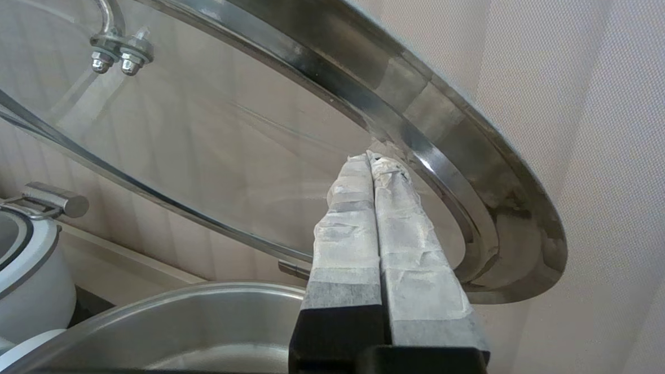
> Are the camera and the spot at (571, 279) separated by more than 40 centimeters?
No.
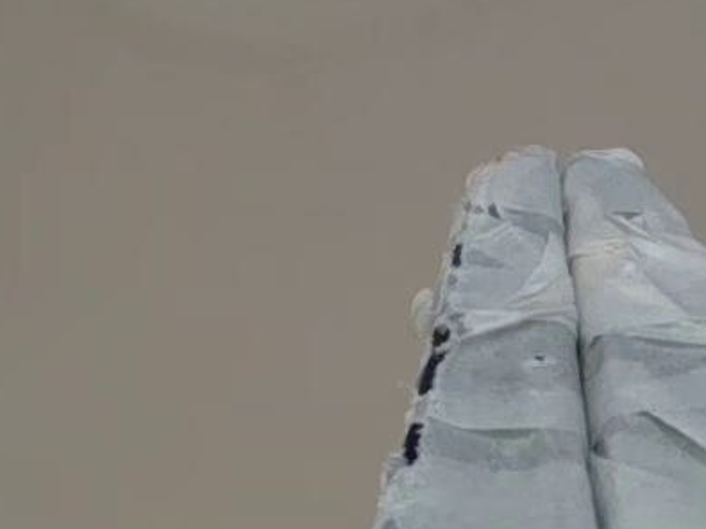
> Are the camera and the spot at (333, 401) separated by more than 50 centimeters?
No.
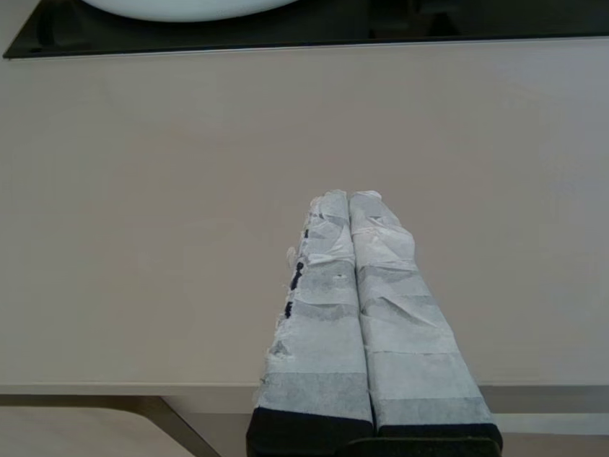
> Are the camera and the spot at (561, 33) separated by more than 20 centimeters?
Yes.
